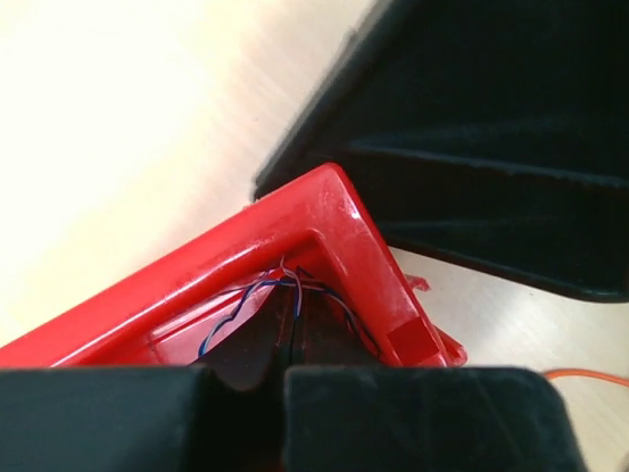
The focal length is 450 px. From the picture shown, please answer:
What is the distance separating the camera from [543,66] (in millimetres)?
63

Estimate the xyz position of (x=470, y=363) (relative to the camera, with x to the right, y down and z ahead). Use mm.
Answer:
(52, 43, 148)

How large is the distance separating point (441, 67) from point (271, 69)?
0.328 feet

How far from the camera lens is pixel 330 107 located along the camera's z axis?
0.082 meters

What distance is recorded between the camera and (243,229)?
8.4cm

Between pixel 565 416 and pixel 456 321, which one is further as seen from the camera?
pixel 456 321

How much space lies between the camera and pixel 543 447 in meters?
0.029

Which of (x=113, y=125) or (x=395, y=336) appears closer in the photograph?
(x=395, y=336)

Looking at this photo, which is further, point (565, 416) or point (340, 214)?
point (340, 214)

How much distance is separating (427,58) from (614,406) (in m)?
0.139

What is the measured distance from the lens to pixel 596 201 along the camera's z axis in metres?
0.068

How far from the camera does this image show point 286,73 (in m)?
0.157

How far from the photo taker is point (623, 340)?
0.478 feet

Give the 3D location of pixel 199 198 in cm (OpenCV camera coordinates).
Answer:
(-4.0, -1.3, 15.6)

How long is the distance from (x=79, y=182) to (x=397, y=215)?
0.121 metres

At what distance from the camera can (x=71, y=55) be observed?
0.530 ft

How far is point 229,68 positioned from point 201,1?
0.027 metres
